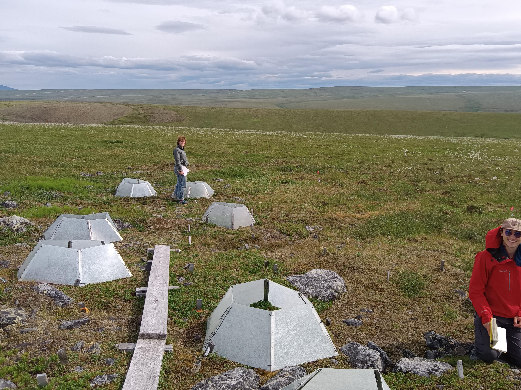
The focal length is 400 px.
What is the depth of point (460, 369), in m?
6.184
